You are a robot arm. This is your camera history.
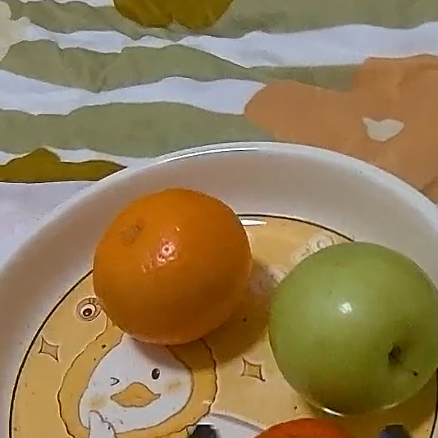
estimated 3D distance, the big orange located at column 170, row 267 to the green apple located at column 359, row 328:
6.8 cm
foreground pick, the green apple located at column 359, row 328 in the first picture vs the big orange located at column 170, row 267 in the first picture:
the green apple
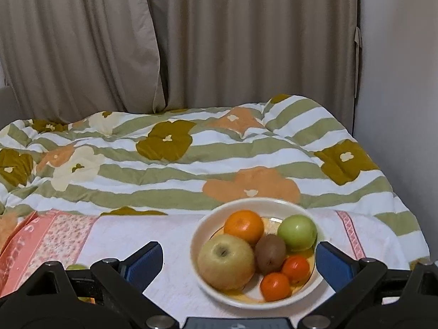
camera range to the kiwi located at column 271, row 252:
31.6 cm
